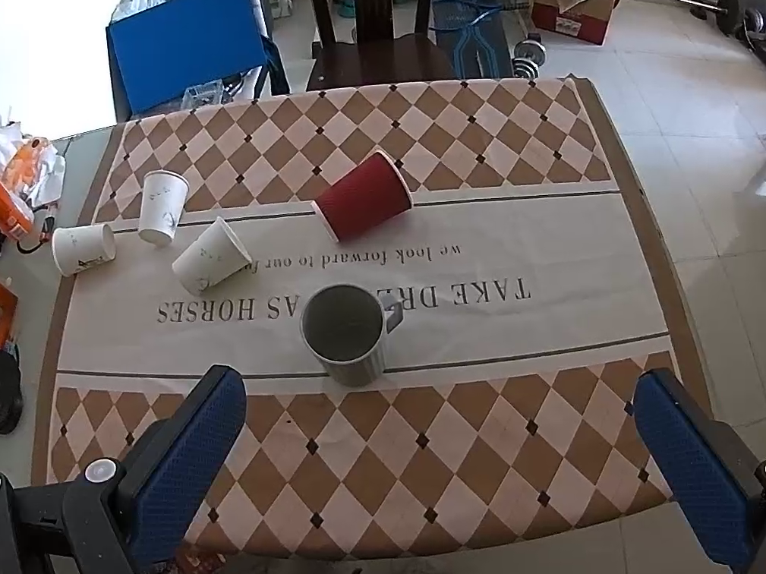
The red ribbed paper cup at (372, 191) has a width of 7.4 cm.
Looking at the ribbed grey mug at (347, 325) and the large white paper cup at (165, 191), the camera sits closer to the ribbed grey mug.
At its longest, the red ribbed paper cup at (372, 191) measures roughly 11.0 cm.
